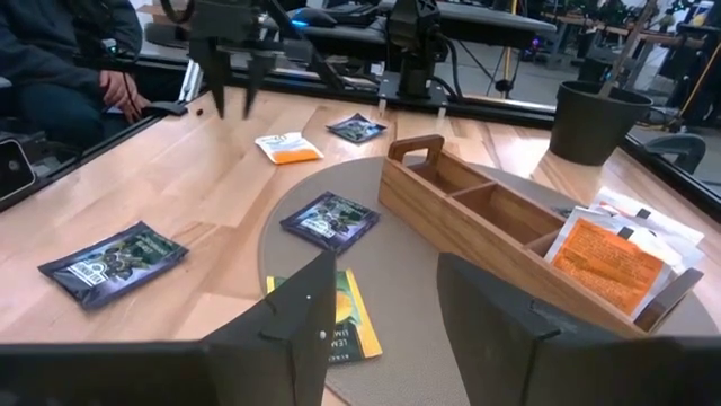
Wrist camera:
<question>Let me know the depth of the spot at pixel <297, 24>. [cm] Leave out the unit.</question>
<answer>97.0</answer>
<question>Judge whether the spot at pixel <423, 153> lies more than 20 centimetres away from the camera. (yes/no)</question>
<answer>Yes</answer>
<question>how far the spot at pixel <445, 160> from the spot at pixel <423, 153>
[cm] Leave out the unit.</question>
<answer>2.8</answer>
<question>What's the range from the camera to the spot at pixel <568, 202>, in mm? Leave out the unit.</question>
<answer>430</answer>
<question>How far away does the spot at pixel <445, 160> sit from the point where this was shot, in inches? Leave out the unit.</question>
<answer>15.3</answer>
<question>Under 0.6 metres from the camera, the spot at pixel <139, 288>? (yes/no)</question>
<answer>Yes</answer>
